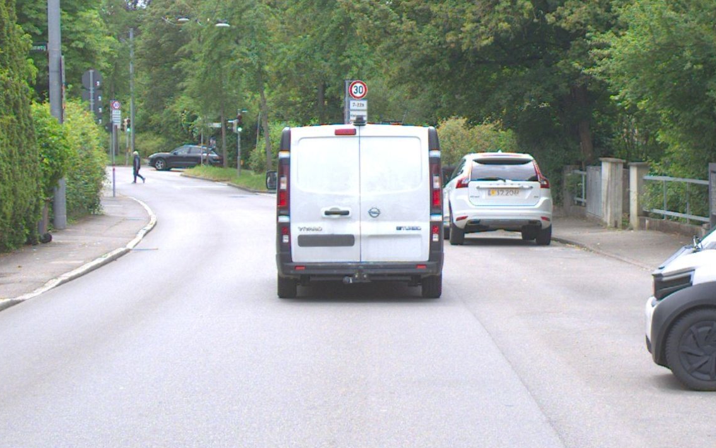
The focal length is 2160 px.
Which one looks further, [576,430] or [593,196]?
[593,196]

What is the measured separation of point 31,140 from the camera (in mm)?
36400

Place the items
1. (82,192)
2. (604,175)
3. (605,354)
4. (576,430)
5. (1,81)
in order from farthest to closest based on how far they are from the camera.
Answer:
(604,175) → (82,192) → (1,81) → (605,354) → (576,430)

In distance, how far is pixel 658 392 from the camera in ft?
47.3

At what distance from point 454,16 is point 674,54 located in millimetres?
15298

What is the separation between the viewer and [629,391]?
14.5 meters

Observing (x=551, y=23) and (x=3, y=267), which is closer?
(x=3, y=267)

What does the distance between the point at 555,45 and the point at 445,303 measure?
2952 centimetres

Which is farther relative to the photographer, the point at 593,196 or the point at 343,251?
the point at 593,196

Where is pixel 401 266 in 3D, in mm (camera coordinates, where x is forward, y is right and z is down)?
(22861, 461, 446)

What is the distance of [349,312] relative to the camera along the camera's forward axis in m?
21.9

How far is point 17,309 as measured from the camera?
23365 mm

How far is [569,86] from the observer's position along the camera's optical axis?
50.4 meters

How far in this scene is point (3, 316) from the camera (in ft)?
74.0

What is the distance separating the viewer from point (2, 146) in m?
32.9

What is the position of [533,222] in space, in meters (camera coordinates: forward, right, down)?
(38.84, 3.14, -0.02)

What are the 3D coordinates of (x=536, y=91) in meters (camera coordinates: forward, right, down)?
(51.25, 4.23, -3.11)

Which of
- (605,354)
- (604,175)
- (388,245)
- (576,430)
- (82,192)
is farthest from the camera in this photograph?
(604,175)

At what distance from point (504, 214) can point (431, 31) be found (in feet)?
39.5

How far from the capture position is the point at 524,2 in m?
48.1

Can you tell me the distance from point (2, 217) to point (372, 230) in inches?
456

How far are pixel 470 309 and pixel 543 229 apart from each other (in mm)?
16980

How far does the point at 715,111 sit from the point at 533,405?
23.4 metres
